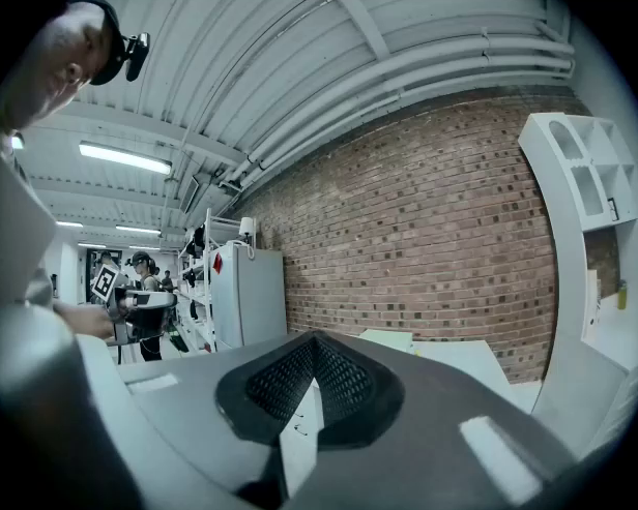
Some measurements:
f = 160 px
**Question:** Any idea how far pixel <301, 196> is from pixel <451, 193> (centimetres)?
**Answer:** 127.5 cm

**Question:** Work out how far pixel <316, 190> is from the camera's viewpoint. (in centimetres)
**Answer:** 142.8 cm

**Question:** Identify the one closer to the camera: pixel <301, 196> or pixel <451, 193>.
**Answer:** pixel <451, 193>

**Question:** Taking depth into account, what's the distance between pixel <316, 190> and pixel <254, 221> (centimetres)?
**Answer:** 100.6 cm

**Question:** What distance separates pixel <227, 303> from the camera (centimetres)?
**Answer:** 113.2 cm

